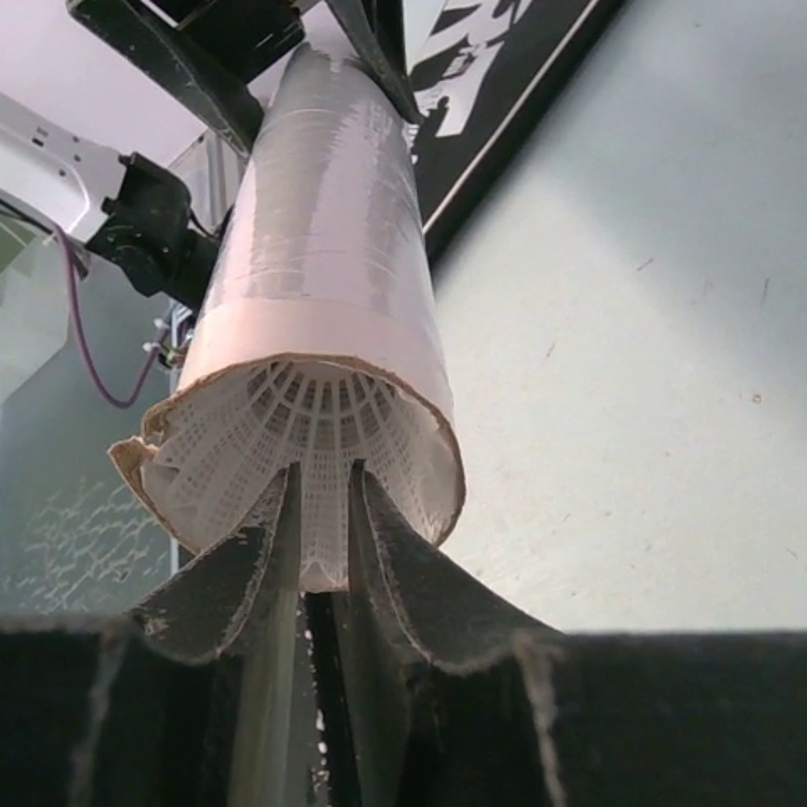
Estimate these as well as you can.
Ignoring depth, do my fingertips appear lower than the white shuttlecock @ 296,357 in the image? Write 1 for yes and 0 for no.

1.

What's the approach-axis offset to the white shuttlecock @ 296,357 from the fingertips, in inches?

Approx. 0.4in.

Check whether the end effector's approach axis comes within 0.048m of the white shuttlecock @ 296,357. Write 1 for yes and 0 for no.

1

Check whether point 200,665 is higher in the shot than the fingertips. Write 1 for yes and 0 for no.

0.

